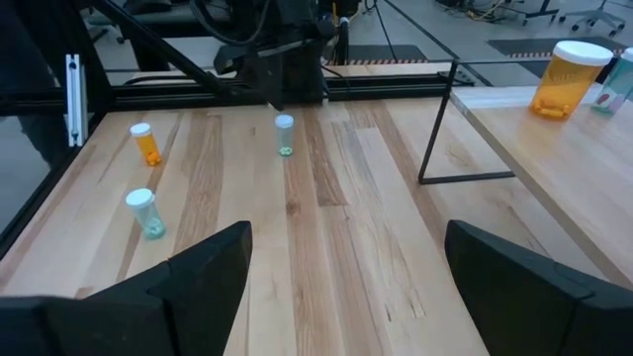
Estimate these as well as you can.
the point at <273, 23> observed depth: 419 millimetres
the point at <410, 32> or the point at <490, 332> farther away: the point at <410, 32>
sensor-to-point at <574, 108> distance: 322 millimetres
distance from the point at <574, 108> to the point at <259, 330>: 384 millimetres
the point at <495, 81> camera distance: 2744 millimetres
the point at <259, 330> depth: 305 millimetres
